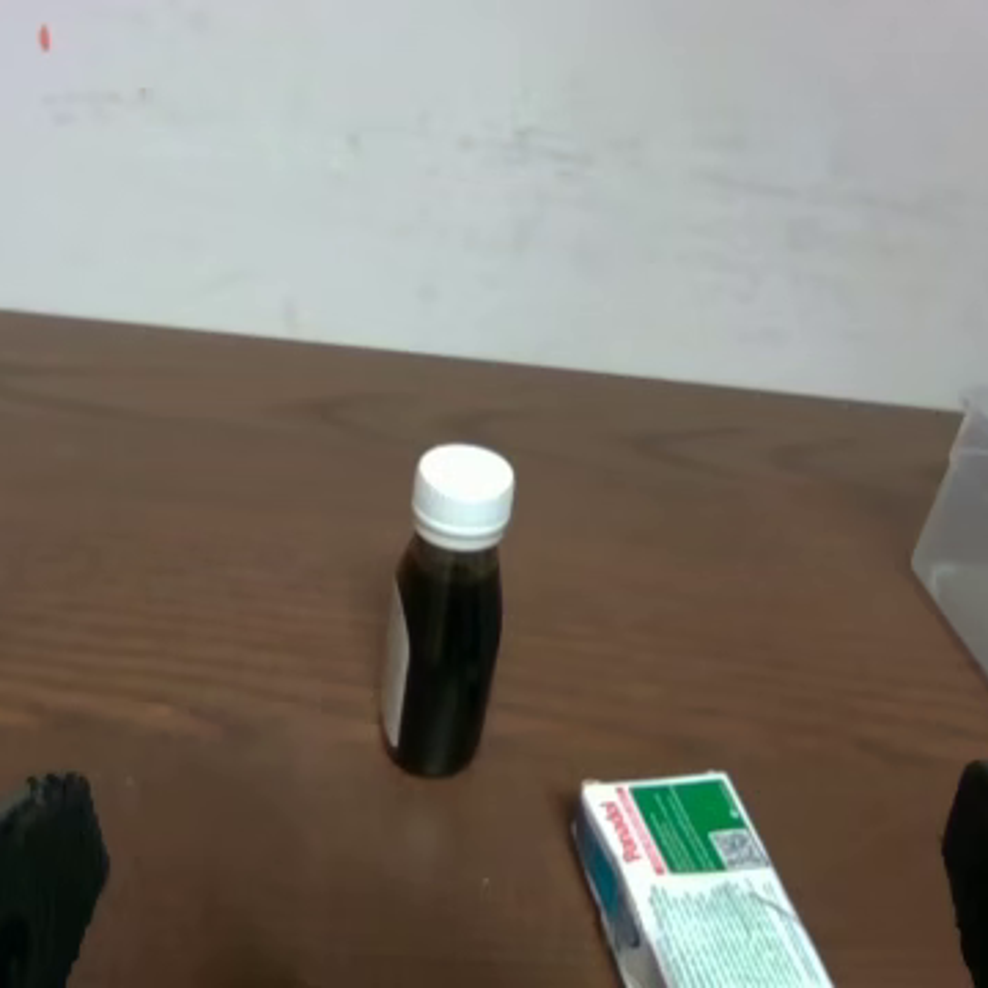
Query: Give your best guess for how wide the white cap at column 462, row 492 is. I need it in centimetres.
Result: 2.9 cm.
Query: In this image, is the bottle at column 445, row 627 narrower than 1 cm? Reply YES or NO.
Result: NO.
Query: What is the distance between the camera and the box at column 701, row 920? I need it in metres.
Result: 0.242 m.
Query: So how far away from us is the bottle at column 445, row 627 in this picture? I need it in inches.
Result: 10.9 in.
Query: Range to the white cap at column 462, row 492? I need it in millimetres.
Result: 260 mm.
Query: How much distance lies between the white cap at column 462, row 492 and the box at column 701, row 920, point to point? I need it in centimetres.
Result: 13.5 cm.
